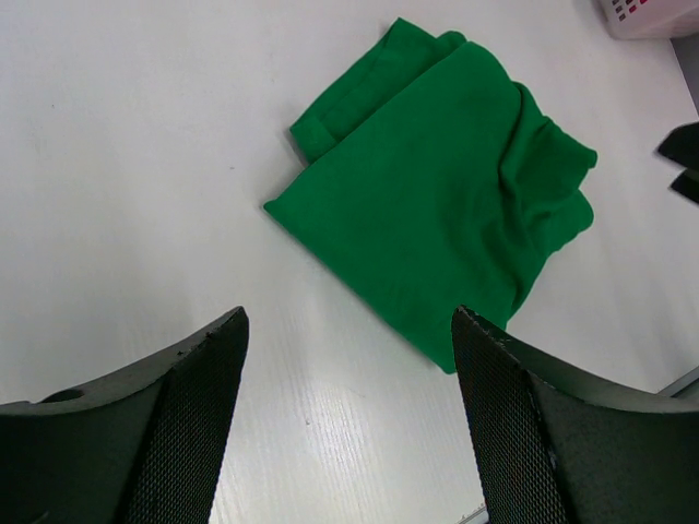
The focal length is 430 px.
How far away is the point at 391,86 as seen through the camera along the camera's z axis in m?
0.327

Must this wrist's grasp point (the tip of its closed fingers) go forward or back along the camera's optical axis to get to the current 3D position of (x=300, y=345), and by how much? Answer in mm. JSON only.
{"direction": "forward", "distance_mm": 112}

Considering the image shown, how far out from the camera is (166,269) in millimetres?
239

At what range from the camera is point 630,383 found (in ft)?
1.294

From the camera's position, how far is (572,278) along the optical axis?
0.389 m

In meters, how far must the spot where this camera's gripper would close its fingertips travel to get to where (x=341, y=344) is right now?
0.130

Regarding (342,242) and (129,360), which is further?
(342,242)

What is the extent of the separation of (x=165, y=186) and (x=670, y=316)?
1.643ft

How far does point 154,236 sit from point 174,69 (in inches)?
4.26

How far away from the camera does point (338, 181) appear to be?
28.4cm

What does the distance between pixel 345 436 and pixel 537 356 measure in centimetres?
18.8

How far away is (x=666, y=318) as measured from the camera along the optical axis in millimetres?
444

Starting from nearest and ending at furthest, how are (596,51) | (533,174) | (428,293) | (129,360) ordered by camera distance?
(129,360), (428,293), (533,174), (596,51)

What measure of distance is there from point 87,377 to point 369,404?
0.521ft

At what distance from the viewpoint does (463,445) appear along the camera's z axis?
297 millimetres

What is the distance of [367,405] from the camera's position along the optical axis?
0.272 metres

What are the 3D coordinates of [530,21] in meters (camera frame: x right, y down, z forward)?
(0.194, -0.251, 0.451)

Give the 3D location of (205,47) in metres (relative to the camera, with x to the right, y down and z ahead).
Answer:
(-0.092, -0.137, 0.279)

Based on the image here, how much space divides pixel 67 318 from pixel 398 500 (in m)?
0.218

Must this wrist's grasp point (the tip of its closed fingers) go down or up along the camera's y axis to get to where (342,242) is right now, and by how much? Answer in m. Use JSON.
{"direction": "up", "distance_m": 0.028}

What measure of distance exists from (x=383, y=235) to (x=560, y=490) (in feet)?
0.749

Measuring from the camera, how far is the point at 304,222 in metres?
0.271

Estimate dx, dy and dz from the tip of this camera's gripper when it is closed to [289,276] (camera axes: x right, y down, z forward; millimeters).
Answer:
(-34, -7, 119)

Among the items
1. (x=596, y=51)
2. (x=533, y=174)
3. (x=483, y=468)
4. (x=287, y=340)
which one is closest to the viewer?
(x=483, y=468)

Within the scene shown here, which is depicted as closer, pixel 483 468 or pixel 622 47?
pixel 483 468

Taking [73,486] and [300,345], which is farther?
[300,345]

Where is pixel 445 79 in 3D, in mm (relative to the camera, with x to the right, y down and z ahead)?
(76, -140, 334)
